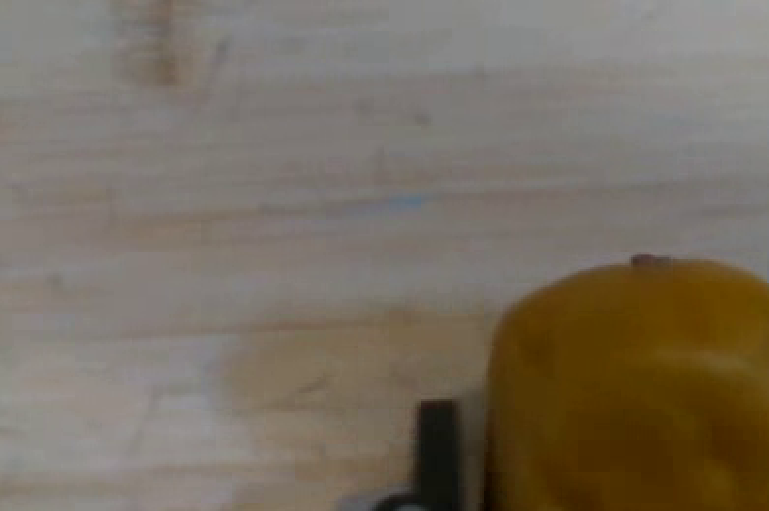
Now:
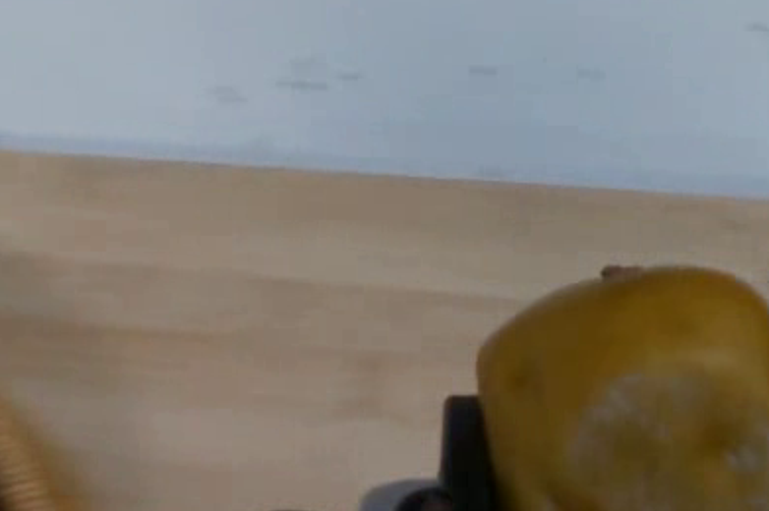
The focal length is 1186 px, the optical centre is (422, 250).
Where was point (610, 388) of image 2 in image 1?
moved
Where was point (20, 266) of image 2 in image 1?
out of view
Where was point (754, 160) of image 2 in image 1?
out of view
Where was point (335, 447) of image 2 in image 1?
out of view
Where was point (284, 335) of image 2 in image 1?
out of view
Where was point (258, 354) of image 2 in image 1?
out of view
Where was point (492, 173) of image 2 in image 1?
out of view
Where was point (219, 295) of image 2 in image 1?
out of view
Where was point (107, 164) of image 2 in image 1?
out of view
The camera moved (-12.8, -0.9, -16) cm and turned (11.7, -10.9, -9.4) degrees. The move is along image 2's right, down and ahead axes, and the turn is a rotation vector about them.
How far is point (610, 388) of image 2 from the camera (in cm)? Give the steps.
Same point in image 1: it moved, so can't triangulate
Depth by eye ≈ 14.5 cm
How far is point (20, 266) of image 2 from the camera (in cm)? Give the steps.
Same point in image 1: out of view, so can't triangulate
Depth by eye ≈ 47.2 cm
